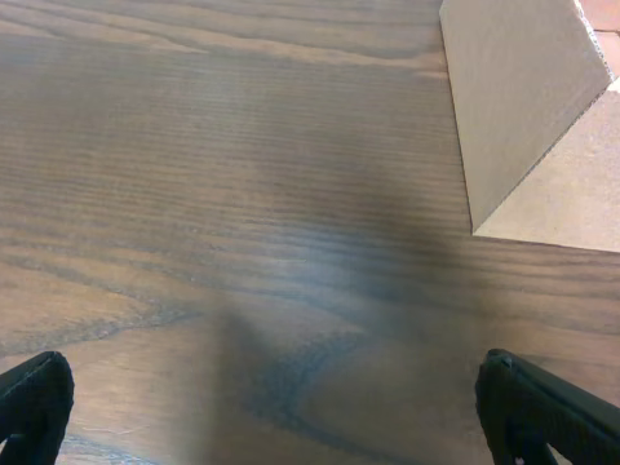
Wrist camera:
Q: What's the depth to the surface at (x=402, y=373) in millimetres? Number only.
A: 189
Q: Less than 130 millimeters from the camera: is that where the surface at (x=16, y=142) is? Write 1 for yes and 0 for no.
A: 0
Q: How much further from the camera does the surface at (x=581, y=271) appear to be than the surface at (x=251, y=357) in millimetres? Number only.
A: 40
